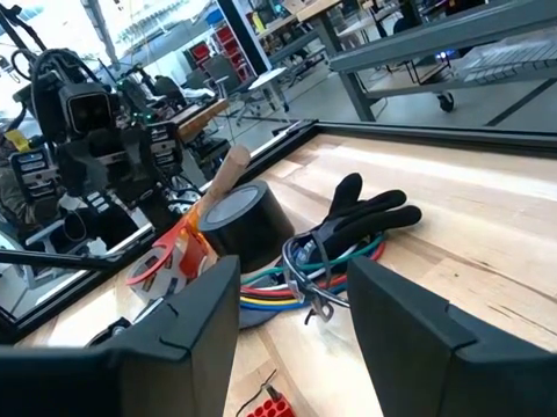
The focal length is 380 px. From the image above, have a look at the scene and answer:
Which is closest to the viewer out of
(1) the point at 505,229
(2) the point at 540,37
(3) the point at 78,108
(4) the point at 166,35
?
(1) the point at 505,229

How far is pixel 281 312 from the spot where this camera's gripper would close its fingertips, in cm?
27.9

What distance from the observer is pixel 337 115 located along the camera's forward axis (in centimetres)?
351.1

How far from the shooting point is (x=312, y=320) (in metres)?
0.344

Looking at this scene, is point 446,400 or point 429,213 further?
point 429,213

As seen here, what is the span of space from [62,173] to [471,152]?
0.459 meters

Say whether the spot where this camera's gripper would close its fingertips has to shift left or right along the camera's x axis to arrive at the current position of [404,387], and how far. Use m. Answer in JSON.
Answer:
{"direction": "right", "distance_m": 0.021}

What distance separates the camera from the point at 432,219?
1.237ft

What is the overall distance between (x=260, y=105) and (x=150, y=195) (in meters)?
4.650

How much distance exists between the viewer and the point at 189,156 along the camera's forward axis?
2.434 m

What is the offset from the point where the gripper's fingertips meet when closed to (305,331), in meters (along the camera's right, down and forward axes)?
(0.018, 0.092, 0.226)

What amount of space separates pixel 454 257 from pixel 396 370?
26.8cm

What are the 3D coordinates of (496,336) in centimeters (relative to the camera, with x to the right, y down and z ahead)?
(3.6, 2.1, 6.3)

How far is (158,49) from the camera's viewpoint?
457.2cm

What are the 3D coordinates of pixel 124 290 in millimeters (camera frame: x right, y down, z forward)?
(-265, 141, 635)

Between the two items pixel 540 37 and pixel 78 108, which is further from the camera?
pixel 540 37

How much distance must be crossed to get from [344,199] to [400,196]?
60 millimetres

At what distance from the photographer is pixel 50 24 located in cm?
425.8

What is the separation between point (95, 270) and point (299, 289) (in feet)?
1.847

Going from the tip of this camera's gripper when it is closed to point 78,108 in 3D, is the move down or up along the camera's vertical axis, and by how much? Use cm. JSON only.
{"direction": "up", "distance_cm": 13.0}

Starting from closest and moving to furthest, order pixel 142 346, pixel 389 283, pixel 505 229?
pixel 142 346 → pixel 389 283 → pixel 505 229

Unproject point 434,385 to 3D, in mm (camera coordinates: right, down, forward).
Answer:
(28, 32, 69)

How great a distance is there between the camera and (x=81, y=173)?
1.295 feet

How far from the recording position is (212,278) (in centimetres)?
8.4

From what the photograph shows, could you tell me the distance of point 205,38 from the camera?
471.8cm

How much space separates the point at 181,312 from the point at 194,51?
5173mm
